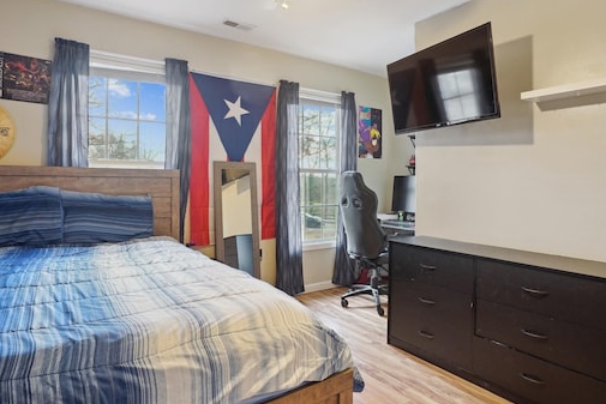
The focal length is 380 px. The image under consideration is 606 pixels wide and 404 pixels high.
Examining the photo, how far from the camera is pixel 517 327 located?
82.1 inches

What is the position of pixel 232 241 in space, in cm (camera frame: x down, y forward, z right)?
(36, 351, -66)

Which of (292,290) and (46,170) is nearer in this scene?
(46,170)

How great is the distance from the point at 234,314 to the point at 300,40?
294 cm

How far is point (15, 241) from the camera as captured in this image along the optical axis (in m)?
2.27

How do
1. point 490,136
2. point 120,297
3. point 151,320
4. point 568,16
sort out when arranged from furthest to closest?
point 490,136, point 568,16, point 120,297, point 151,320

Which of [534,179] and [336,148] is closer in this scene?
[534,179]

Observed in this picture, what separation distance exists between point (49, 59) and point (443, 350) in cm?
337

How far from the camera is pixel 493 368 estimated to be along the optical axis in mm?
2195

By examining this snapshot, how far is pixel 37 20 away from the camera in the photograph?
8.57 feet

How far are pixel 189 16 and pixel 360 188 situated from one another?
2.06 metres

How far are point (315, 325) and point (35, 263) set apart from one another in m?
1.47

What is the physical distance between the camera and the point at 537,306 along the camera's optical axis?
2006mm

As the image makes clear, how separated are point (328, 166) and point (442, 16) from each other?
6.33 feet

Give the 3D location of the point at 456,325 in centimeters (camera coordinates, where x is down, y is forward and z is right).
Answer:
(76, 237, 95)

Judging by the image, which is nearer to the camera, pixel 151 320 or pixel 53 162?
pixel 151 320

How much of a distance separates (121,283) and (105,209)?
1261mm

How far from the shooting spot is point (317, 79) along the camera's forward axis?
4.08m

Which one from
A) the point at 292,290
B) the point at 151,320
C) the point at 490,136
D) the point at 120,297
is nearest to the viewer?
the point at 151,320

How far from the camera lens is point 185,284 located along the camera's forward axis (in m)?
1.53

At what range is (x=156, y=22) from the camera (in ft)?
10.1

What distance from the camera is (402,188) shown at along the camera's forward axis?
14.6ft

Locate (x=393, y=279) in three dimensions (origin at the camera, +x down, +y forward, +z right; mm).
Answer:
(556, 2747, 646)
